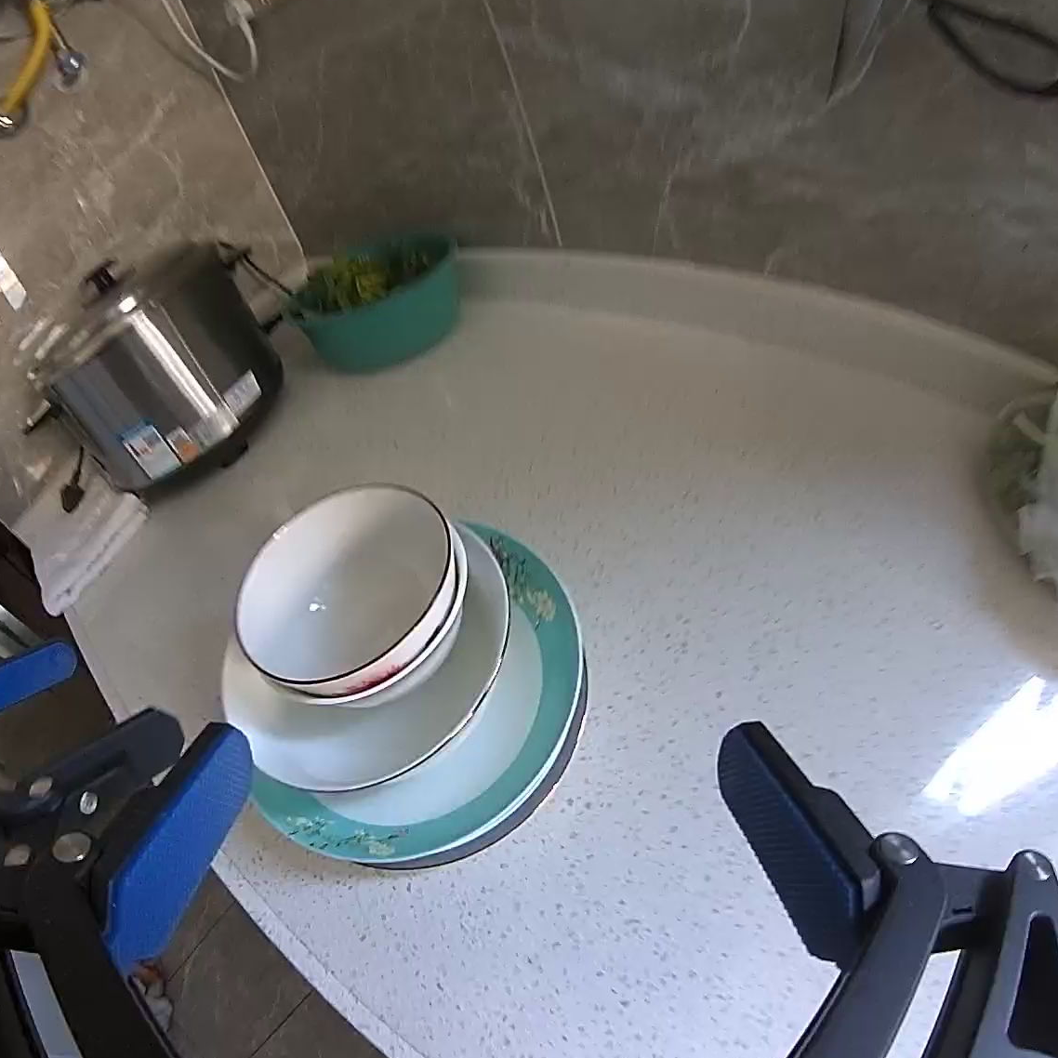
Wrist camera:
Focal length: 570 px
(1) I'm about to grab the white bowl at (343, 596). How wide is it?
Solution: 11.3 centimeters.
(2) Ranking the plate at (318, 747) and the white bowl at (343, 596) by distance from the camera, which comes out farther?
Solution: The white bowl.
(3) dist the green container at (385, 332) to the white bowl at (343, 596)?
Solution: 33.6 centimeters.
